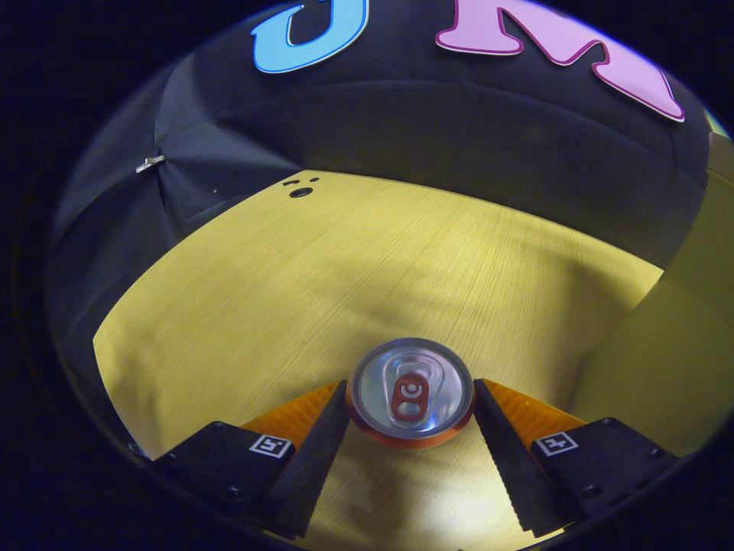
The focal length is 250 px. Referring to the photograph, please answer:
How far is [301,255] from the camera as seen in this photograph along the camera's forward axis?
0.347 m

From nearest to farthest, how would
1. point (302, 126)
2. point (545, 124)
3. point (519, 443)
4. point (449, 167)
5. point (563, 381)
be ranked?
1. point (519, 443)
2. point (563, 381)
3. point (545, 124)
4. point (449, 167)
5. point (302, 126)

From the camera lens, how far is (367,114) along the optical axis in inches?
13.76

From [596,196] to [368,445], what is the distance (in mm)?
484

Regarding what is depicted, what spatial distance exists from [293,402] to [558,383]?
0.234 meters

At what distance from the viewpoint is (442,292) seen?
0.886 ft

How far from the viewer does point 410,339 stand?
0.366 feet

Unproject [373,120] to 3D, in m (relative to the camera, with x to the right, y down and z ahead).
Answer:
(-0.003, -0.311, 0.358)

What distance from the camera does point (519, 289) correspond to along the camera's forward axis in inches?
10.15

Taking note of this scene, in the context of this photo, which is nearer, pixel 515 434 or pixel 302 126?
pixel 515 434

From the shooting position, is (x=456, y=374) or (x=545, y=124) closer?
(x=456, y=374)

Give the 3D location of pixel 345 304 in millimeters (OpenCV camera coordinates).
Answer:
(-24, 37, 274)

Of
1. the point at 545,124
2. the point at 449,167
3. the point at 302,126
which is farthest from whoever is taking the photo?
the point at 302,126

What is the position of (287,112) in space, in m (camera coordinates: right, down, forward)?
(-0.192, -0.390, 0.396)

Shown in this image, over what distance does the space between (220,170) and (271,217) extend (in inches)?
13.50

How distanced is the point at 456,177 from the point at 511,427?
0.435 meters

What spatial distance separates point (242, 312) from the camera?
0.278 meters

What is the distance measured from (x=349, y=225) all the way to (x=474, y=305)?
9.45 inches

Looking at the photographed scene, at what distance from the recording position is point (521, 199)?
35.2cm

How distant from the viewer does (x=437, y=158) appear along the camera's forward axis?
37.6 centimetres

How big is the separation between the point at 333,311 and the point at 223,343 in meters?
0.144

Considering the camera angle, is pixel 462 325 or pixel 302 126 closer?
pixel 462 325

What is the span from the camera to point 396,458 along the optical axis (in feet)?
0.475
